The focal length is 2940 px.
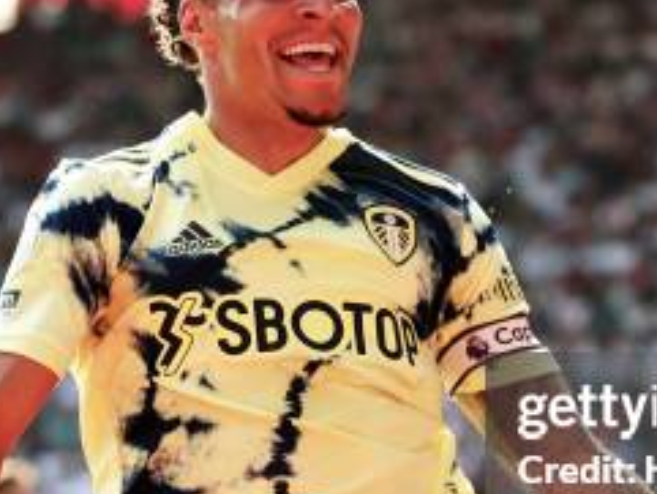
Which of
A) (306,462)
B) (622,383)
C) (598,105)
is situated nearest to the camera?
(306,462)

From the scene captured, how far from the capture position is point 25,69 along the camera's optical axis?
2615cm

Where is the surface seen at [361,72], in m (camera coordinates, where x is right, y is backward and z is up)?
(0.26, -23.77, 1.41)

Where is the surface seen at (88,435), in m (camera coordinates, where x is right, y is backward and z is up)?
(-0.33, -4.01, -0.26)

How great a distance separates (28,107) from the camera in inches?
1021

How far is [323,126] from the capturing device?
4.06 metres

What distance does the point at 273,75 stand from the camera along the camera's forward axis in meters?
4.05

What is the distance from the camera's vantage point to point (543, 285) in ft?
70.2

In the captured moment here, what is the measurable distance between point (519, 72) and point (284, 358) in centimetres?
2114

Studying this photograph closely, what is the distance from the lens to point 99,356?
3.97 m

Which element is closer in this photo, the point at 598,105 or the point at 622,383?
the point at 622,383

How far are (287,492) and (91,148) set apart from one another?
21.1 metres

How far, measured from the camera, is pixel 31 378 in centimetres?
383

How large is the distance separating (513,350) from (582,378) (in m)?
1.84

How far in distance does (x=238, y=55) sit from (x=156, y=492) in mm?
640

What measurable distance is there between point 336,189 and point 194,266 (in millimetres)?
246

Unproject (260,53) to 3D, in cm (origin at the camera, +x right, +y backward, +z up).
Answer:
(-9, -407, 27)

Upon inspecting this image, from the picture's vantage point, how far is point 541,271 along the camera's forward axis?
21559mm

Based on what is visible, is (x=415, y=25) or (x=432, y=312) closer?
(x=432, y=312)

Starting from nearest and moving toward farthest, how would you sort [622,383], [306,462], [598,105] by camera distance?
[306,462]
[622,383]
[598,105]

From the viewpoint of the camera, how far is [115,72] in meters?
25.3

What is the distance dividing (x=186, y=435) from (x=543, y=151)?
19992 millimetres
